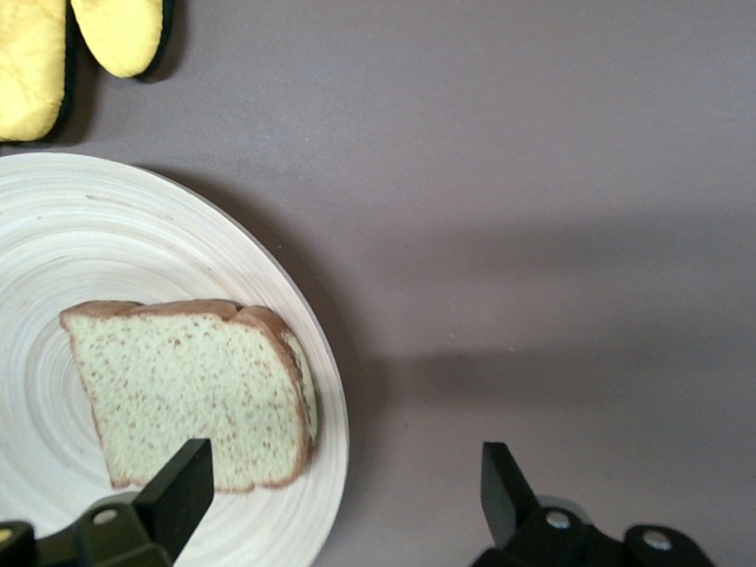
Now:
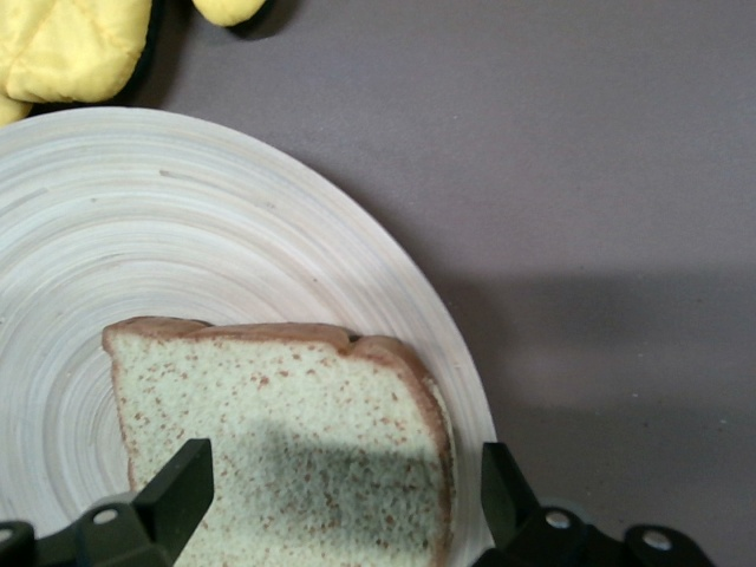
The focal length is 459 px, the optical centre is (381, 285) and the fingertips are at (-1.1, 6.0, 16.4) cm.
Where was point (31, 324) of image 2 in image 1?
[4, 312]
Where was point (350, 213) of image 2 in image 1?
[222, 223]
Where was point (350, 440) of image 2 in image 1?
[237, 378]
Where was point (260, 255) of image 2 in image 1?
[169, 253]
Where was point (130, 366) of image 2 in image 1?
[83, 338]
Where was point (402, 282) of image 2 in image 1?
[263, 269]
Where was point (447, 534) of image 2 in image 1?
[305, 434]
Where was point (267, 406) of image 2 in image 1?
[181, 360]
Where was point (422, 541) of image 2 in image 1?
[290, 440]
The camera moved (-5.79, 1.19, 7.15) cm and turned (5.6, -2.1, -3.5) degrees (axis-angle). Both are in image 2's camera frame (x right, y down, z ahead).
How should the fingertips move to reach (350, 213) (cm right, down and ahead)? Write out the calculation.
In image 1: (222, 223)
Lens distortion: small
Corrected for the turn = (222, 223) rotated by (-5.6, 2.1, 3.5) degrees = (245, 260)
Parallax in x = 245 − 350 = -105 px
Pixels from centre = 245 − 381 = -136 px
Depth = (focal length × move right − pixels from centre × move ahead) ÷ parallax = (459 × (-5.79) − (-136) × 7.15) ÷ (-105) = (-2657.61 − (-972.4)) ÷ (-105) = -1685.21 ÷ (-105) = 16.0 cm
Right of the camera = (x − centre x) × depth ÷ focal length = (350 − 381) × 16.0 ÷ 459 = -1.1 cm
Down from the camera = (y − centre y) × depth ÷ focal length = (213 − 285) × 16.0 ÷ 459 = -2.5 cm
Offset = (right, down, depth) − fingertips = (-1.1, -2.5, 16.0) − (-1.1, 6.0, 16.4) = (0.0, -8.5, -0.4) cm
Would closing now pinch that exact spot? no
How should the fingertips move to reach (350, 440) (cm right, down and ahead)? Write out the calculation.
In image 1: (237, 378)
Lens distortion: small
Corrected for the turn = (237, 378) rotated by (-5.6, 2.1, 3.5) degrees = (245, 416)
Parallax in x = 245 − 350 = -105 px
Pixels from centre = 245 − 381 = -136 px
Depth = (focal length × move right − pixels from centre × move ahead) ÷ parallax = (459 × (-5.79) − (-136) × 7.15) ÷ (-105) = (-2657.61 − (-972.4)) ÷ (-105) = -1685.21 ÷ (-105) = 16.0 cm
Right of the camera = (x − centre x) × depth ÷ focal length = (350 − 381) × 16.0 ÷ 459 = -1.1 cm
Down from the camera = (y − centre y) × depth ÷ focal length = (440 − 285) × 16.0 ÷ 459 = 5.4 cm
Offset = (right, down, depth) − fingertips = (-1.1, 5.4, 16.0) − (-1.1, 6.0, 16.4) = (0.0, -0.6, -0.4) cm
Would closing now pinch that exact spot? yes
